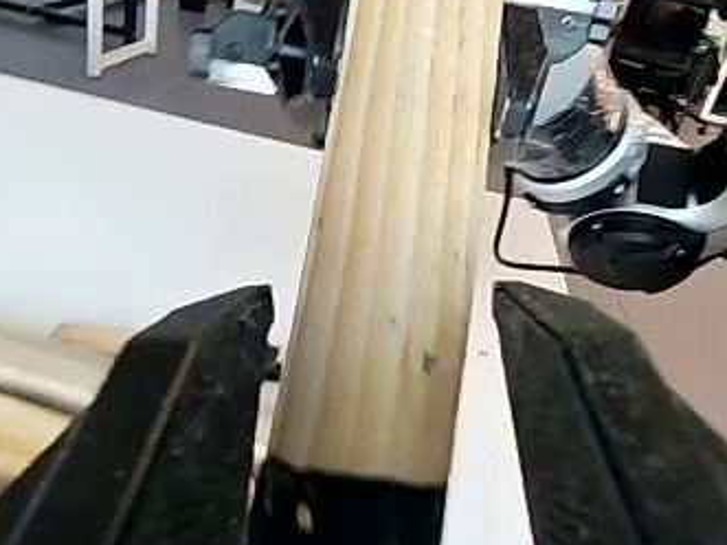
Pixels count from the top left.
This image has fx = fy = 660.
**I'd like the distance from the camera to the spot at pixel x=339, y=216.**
about 104 mm

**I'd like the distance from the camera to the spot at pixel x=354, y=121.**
about 110 mm

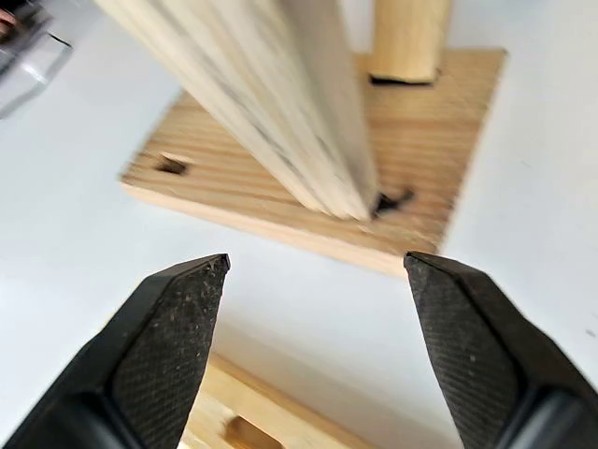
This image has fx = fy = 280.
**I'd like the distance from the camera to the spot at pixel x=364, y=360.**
about 137 mm

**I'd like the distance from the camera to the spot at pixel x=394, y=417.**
about 123 mm

